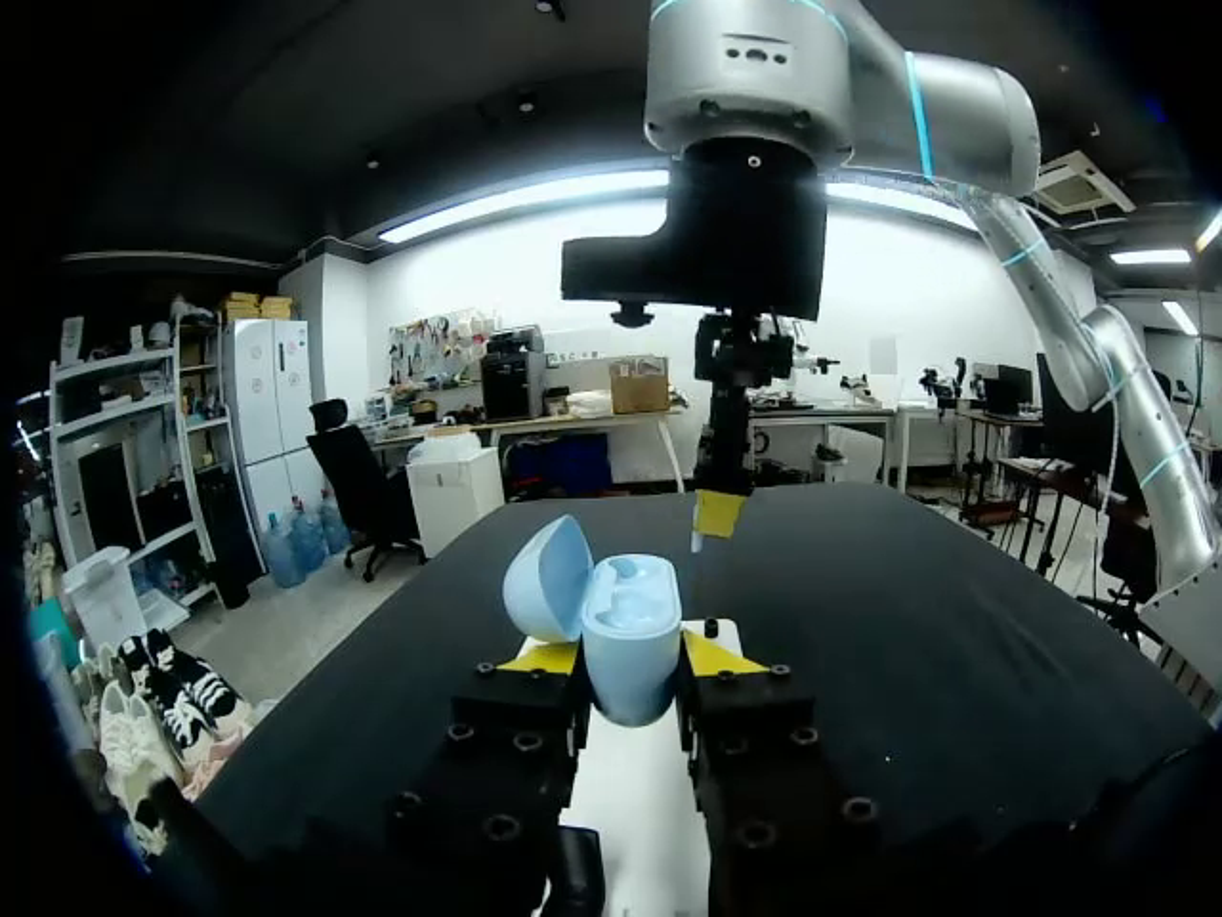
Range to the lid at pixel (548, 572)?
approximately 100mm

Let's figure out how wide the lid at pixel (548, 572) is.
approximately 22mm

